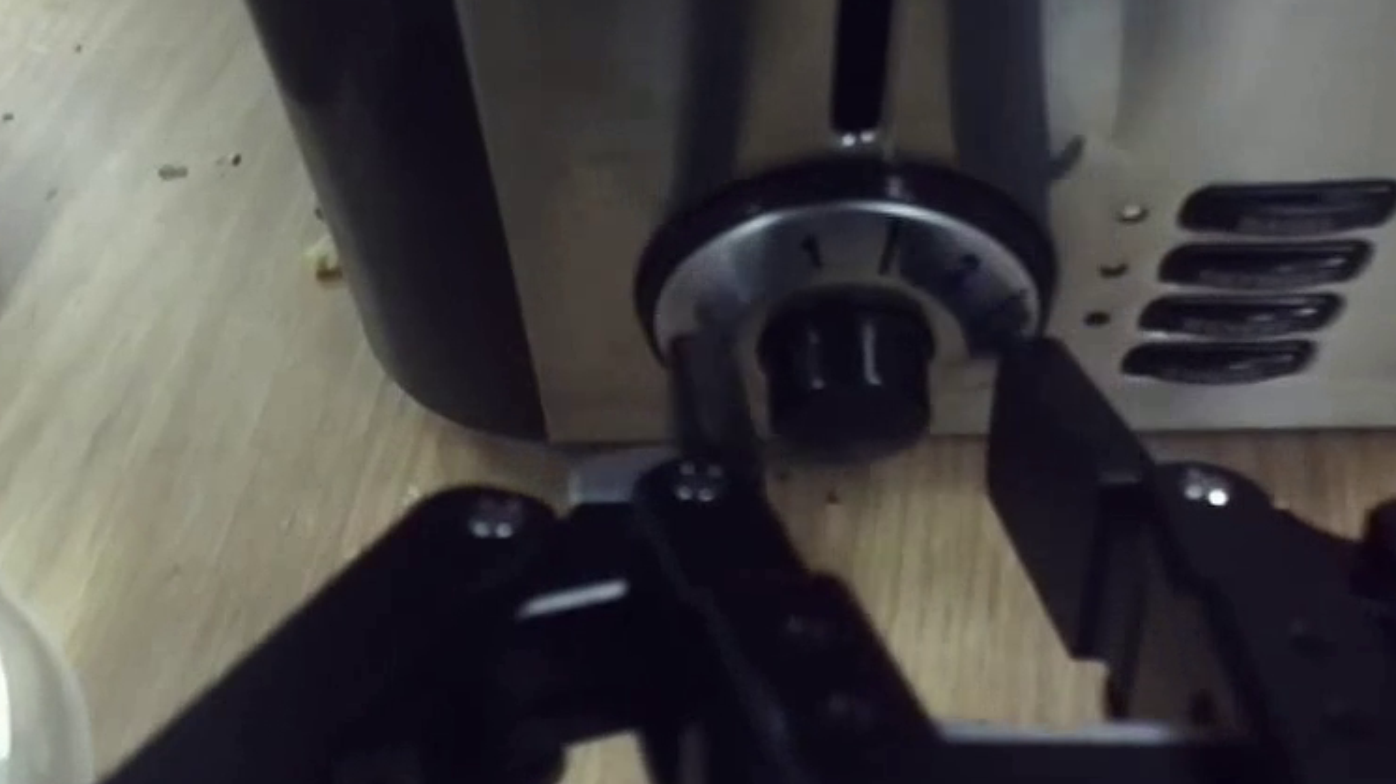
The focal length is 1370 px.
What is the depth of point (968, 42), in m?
0.134
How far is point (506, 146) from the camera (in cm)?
15.0
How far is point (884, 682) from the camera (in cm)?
9.3
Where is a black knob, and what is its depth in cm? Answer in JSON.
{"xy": [843, 350], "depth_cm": 15.5}
